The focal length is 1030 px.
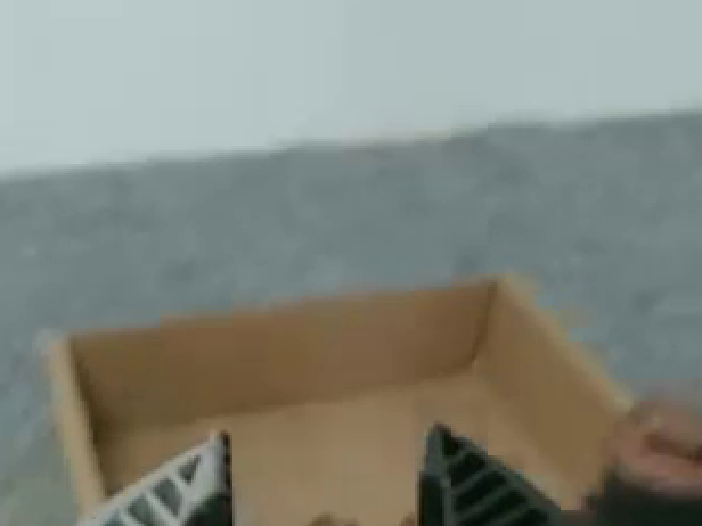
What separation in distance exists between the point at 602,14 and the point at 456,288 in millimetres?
261

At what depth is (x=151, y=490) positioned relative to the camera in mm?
113

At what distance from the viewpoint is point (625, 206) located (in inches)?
19.32

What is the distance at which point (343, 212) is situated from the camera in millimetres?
457

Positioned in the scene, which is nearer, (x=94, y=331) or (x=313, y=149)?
(x=94, y=331)

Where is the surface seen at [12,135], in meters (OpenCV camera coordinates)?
(-0.152, -0.057, 0.462)

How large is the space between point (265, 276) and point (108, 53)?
134mm

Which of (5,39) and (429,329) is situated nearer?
(429,329)

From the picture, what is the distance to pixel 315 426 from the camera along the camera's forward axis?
1.095ft

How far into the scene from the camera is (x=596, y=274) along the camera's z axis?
1.421ft

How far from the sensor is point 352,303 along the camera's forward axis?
340 mm

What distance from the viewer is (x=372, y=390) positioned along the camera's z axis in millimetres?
352

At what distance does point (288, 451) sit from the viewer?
1.057 feet

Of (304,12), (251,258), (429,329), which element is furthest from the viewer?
(304,12)

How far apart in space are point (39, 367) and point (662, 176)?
0.325 m

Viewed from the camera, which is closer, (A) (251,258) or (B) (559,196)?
(A) (251,258)

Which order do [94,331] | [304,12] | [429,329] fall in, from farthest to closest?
[304,12] → [429,329] → [94,331]

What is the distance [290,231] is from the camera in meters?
0.439

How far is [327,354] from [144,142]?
19.3 centimetres

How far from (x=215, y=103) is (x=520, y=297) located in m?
0.212

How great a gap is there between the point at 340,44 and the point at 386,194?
8.1 cm

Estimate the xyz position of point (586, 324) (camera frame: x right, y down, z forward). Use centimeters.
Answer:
(9.2, 2.4, 40.1)

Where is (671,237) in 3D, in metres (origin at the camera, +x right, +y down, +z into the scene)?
(0.144, -0.011, 0.466)
